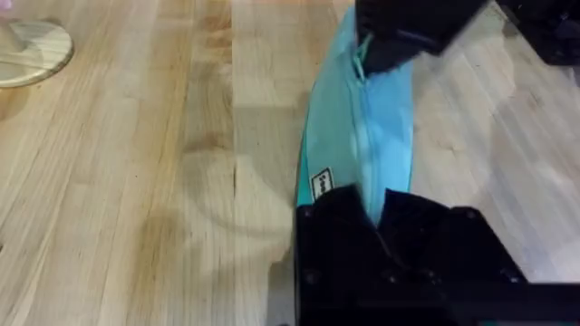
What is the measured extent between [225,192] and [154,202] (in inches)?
2.27

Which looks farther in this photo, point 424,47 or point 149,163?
point 149,163

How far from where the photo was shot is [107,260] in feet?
0.799

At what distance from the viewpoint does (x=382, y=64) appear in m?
0.200

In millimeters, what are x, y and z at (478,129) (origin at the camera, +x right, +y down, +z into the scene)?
(196, -37, 338)

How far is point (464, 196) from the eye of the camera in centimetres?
29.4

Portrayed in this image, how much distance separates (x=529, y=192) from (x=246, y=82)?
11.52 inches

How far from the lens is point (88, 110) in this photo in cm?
32.0

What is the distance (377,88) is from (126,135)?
229 mm

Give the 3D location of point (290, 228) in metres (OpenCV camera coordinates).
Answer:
(0.002, 0.050, 0.266)

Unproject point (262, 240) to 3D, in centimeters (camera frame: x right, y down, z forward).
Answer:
(-2.0, 5.8, 25.9)

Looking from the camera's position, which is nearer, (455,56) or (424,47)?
(424,47)

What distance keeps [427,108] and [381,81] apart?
166mm

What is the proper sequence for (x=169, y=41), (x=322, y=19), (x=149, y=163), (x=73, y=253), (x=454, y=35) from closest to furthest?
(x=454, y=35)
(x=73, y=253)
(x=149, y=163)
(x=169, y=41)
(x=322, y=19)

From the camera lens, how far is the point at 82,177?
11.00 inches

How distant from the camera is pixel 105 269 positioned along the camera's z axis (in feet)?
0.788

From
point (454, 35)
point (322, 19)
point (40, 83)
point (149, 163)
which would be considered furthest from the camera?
point (322, 19)

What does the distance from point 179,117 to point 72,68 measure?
13.8cm

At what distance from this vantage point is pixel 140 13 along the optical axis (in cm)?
41.0

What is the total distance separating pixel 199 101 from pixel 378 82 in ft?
0.633

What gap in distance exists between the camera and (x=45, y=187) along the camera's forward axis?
27.3cm

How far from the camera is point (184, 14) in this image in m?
0.414
